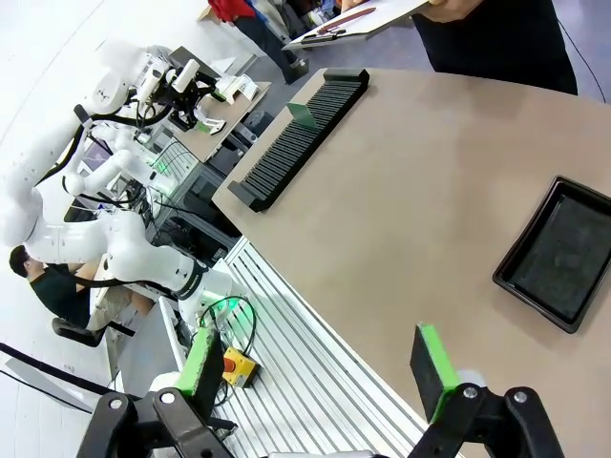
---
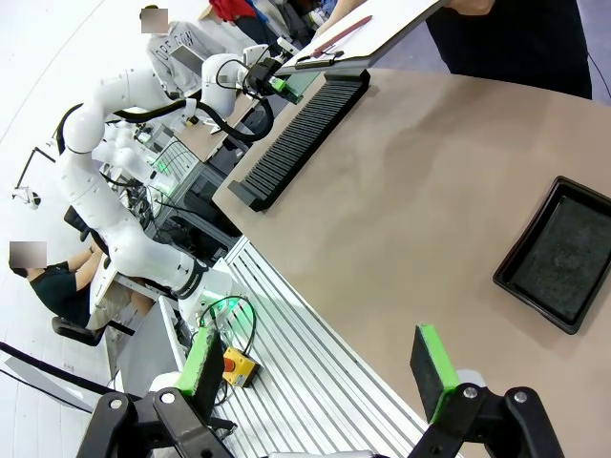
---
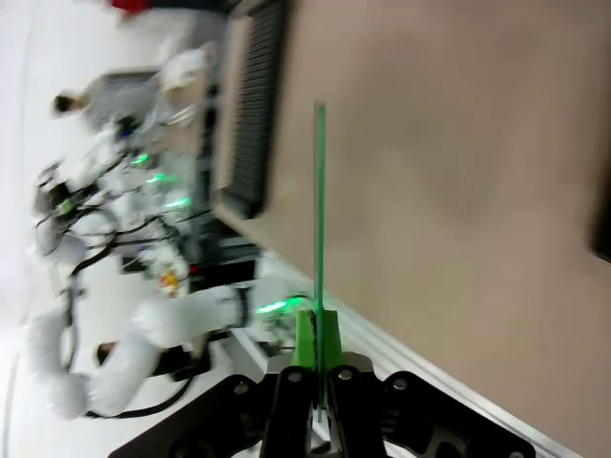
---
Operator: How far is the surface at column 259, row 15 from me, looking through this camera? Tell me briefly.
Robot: Roughly 25.0 in.
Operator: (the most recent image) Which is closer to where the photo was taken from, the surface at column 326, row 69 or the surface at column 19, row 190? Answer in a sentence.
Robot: The surface at column 326, row 69 sits closer.
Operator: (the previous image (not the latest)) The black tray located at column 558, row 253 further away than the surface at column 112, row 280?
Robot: no
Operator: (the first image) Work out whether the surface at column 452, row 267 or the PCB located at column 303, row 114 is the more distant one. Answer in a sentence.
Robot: My answer is the PCB located at column 303, row 114.
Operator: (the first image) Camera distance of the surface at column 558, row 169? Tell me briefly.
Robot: Roughly 16.8 in from the viewpoint.
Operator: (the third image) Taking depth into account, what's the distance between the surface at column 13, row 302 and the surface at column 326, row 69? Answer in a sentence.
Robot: That's roughly 188.1 in.
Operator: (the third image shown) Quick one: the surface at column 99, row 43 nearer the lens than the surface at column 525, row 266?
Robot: no
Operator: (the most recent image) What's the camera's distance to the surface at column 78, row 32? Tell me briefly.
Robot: Close to 122.3 in.
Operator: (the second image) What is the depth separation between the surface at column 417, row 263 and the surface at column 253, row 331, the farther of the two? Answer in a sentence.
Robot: The surface at column 253, row 331 is 14.6 in farther back.
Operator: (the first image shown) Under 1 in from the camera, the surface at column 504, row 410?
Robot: no
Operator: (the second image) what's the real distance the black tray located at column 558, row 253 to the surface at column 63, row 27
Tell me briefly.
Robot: Approximately 196.5 in.
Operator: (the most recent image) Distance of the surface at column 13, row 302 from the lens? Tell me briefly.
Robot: Depth: 125.7 in.
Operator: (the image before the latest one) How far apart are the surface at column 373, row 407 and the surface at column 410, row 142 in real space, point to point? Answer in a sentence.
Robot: The distance is about 20.9 in.
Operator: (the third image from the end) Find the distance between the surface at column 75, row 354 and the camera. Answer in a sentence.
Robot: I'd estimate 104.0 in.
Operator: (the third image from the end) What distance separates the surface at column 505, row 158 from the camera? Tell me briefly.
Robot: Depth: 19.7 in.
